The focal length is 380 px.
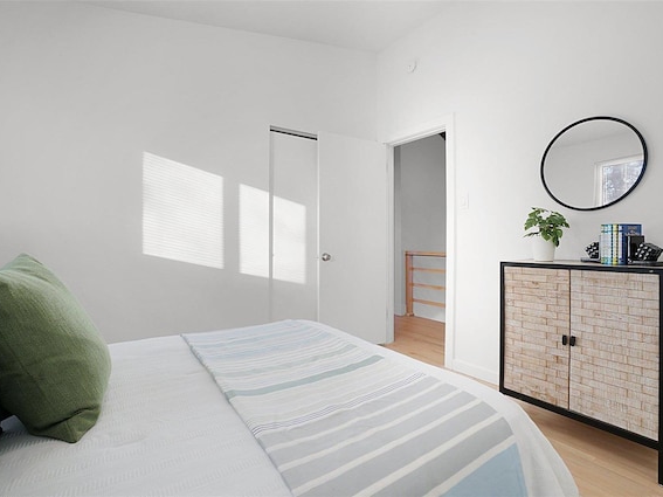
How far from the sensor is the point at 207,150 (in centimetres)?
322

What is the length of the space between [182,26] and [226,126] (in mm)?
842

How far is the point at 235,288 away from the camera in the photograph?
10.8ft

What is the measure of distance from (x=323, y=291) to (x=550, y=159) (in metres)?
2.03

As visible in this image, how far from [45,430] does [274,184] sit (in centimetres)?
285

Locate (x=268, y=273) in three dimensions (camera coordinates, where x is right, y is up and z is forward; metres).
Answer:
(-0.56, -0.22, 3.42)

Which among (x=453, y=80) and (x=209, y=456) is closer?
(x=209, y=456)

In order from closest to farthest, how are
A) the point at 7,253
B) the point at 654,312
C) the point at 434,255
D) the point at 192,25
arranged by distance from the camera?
the point at 654,312 → the point at 7,253 → the point at 192,25 → the point at 434,255

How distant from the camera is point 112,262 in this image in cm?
294

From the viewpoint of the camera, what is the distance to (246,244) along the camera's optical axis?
334 cm

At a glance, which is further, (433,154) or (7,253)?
(433,154)

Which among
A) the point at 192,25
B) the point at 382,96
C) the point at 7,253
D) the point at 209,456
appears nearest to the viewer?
the point at 209,456

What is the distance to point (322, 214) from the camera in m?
3.38

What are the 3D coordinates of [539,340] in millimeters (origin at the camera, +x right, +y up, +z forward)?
(1108, -491, 1962)

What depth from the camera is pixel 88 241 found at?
9.45ft

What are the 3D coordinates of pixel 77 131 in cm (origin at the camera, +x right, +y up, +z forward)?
(-186, 86, 286)

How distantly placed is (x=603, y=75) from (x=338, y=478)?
2458mm

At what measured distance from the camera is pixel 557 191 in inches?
88.4

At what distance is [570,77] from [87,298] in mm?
3584

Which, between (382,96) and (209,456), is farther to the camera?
(382,96)

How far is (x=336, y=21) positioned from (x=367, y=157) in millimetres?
1170

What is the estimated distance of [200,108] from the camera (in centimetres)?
319

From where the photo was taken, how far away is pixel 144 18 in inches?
119
